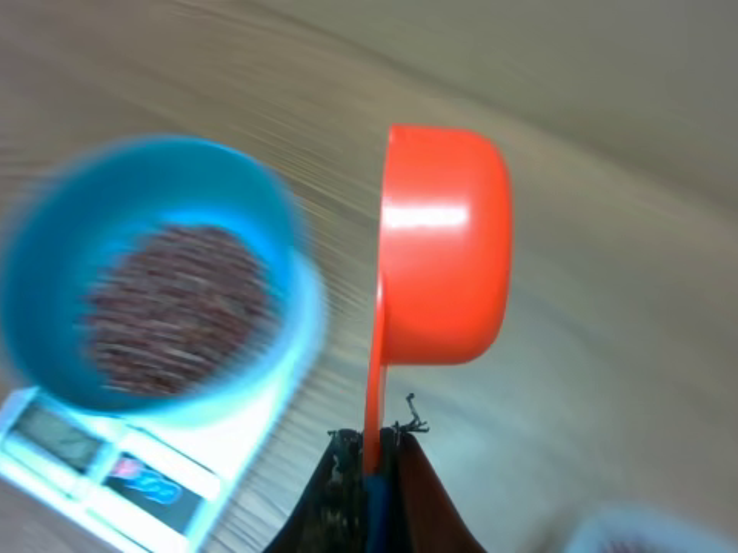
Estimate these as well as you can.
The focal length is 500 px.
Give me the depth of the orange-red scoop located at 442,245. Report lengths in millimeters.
103 millimetres
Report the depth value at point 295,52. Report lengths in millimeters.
486 millimetres
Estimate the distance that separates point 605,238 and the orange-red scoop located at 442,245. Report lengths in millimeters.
342 millimetres
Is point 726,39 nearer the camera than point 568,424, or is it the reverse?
Point 568,424
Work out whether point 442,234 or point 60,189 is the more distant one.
Point 60,189
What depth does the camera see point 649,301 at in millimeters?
371 millimetres
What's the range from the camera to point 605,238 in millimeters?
395 millimetres
